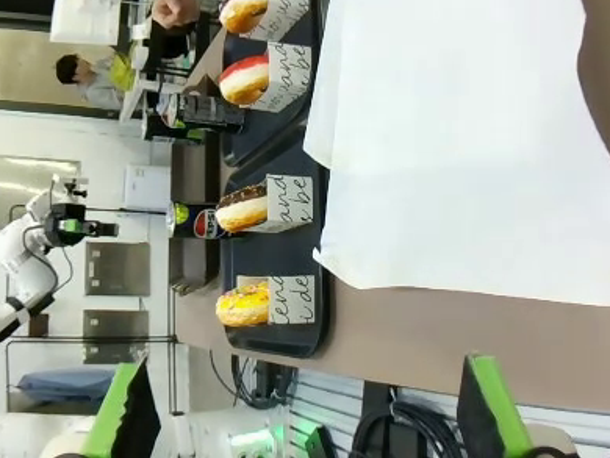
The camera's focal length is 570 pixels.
- how far between pixel <457, 30> and pixel <133, 440>
(Unit: millimetres) Just the number.
= 359
- Tell me which of pixel <133, 440> and pixel <208, 64> is more distant from the lens.
= pixel <208, 64>
- In this picture, how far from the camera is the white paper seen at <463, 102>, in millimetres? Just the number.
= 376
